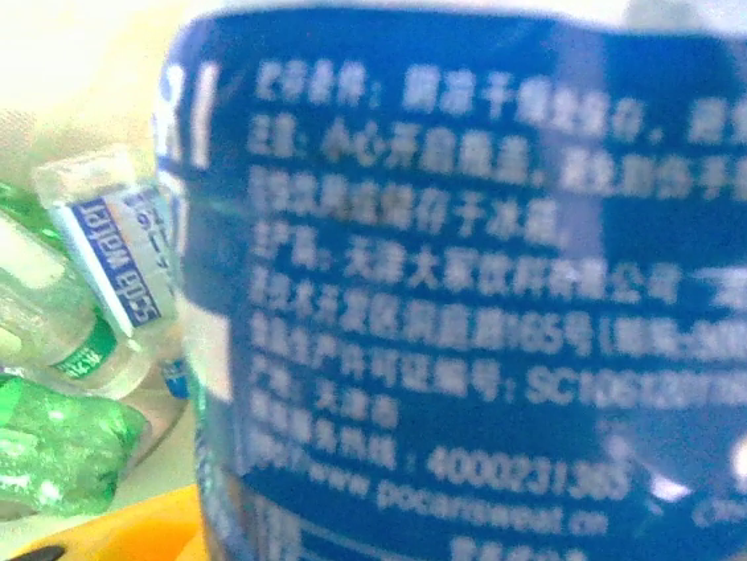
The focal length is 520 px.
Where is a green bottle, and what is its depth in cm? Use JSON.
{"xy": [66, 445], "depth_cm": 26.5}
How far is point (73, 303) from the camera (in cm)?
30.9
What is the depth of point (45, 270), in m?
0.300
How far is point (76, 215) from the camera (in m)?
0.274
